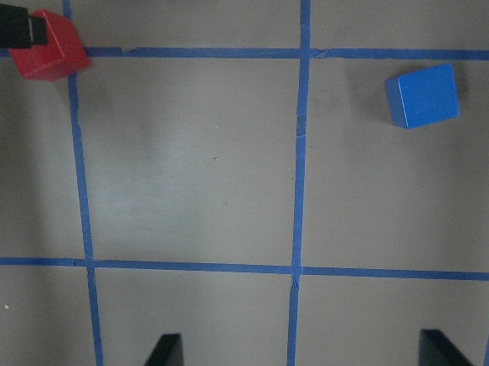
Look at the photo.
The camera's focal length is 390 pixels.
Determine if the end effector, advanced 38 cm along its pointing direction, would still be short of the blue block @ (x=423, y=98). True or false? false
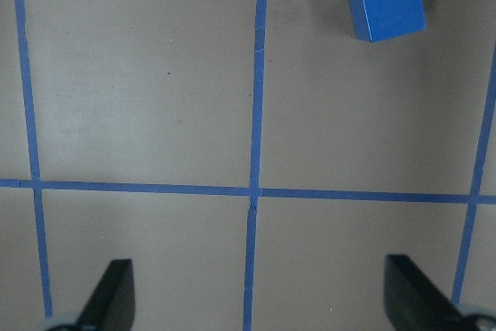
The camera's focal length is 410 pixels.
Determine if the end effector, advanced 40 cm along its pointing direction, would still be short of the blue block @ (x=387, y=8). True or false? false
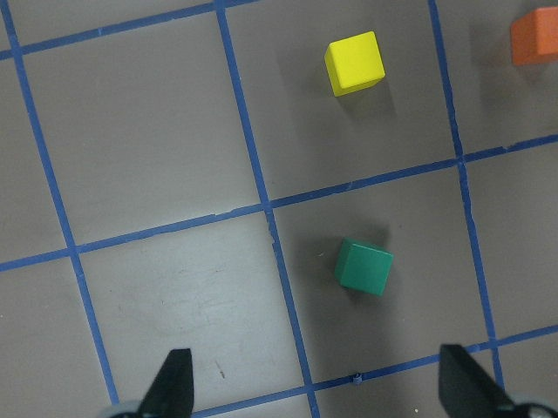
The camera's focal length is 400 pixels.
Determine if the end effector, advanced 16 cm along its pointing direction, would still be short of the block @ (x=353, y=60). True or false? true
